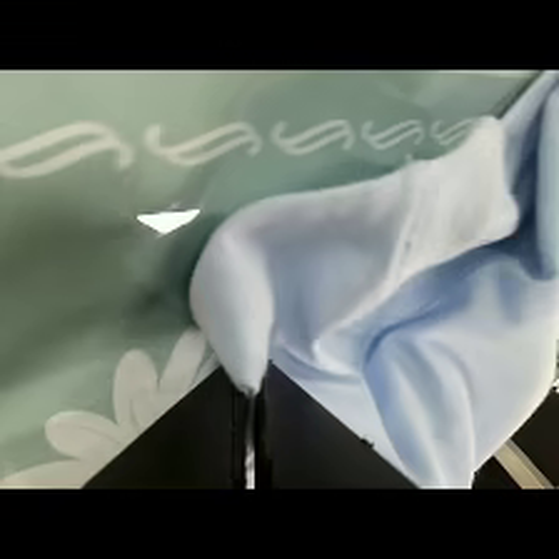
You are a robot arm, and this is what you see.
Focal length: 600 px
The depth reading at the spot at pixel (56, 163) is 0.114 metres.
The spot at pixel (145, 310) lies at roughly 0.155 metres from the camera.
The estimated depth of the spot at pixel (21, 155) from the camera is 0.108 metres.
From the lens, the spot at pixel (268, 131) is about 0.147 metres away.
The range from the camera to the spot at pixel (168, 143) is 0.129 metres.
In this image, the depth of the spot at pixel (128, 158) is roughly 0.124 metres.
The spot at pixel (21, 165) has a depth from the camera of 0.109 metres.
